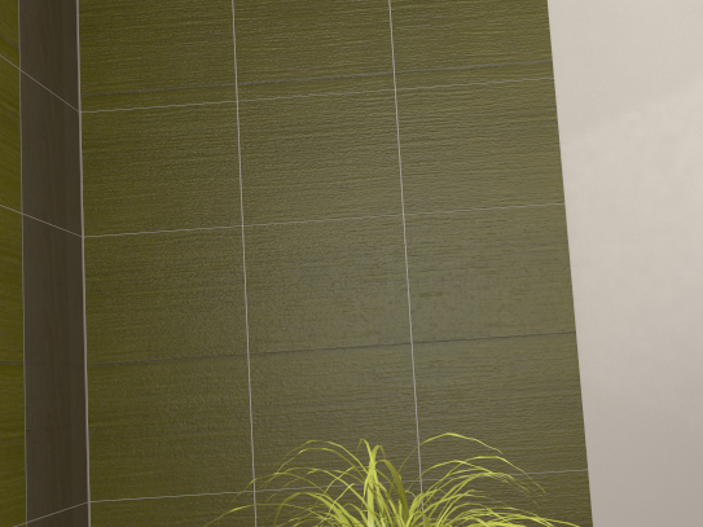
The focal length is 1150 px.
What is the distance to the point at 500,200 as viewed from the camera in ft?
12.0

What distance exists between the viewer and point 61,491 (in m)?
3.44

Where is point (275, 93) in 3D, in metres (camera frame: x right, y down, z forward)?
(-0.25, -0.56, 3.77)

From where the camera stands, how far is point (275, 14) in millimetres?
3796

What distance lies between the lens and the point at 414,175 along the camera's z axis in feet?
12.1

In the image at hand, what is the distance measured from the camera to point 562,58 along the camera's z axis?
370 centimetres

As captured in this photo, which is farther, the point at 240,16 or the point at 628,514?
the point at 240,16

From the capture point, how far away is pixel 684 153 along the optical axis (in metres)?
3.63

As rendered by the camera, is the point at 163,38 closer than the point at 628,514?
No

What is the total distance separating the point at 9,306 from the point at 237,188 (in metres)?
0.90

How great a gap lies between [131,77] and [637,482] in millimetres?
2085

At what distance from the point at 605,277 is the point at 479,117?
0.66 m

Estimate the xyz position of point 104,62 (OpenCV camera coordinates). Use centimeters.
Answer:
(-82, -67, 383)

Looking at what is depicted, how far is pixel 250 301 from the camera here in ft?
12.2

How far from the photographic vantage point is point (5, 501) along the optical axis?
3024 mm

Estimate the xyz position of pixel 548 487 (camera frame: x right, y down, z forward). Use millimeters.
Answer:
(611, 693, 3566)

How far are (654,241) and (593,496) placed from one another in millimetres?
821

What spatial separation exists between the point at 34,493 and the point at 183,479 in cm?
56

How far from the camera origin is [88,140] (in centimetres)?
381

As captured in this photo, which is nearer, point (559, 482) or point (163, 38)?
point (559, 482)

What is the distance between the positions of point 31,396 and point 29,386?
3 cm
